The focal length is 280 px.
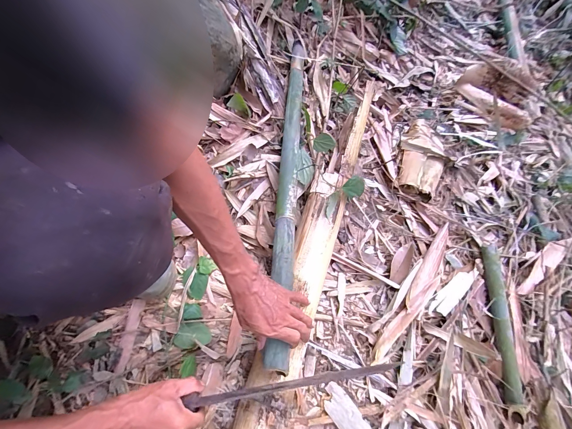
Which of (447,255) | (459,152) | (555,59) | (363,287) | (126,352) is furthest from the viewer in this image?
(555,59)

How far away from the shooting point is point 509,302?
2.223 feet

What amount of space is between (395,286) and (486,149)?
2.246ft

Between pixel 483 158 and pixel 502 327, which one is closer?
pixel 502 327

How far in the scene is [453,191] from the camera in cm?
83.9

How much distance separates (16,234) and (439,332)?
0.693m

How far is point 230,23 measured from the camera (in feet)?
2.257

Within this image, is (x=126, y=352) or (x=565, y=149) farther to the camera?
(x=565, y=149)

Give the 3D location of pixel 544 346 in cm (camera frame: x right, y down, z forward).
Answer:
(63.5, 32.5, 68.5)

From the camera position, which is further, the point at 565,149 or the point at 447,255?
the point at 565,149

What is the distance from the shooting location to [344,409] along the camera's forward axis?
50.2 cm

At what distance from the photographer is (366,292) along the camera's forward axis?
619mm

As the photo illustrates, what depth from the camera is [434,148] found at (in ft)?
2.886

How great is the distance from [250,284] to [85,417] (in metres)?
0.233

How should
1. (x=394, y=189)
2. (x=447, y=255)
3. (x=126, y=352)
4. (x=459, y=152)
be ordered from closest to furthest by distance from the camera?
(x=126, y=352)
(x=447, y=255)
(x=394, y=189)
(x=459, y=152)

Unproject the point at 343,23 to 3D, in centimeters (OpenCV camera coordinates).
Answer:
(21.4, -70.9, 103.4)

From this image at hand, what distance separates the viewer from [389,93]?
3.464 feet

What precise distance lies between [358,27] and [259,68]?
0.571 meters

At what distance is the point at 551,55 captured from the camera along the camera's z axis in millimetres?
1698

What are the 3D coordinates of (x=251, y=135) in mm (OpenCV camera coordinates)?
(-86, -196, 694)

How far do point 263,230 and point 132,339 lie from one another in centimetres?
31.2

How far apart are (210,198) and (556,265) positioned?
3.321ft

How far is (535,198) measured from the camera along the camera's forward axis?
87.9cm
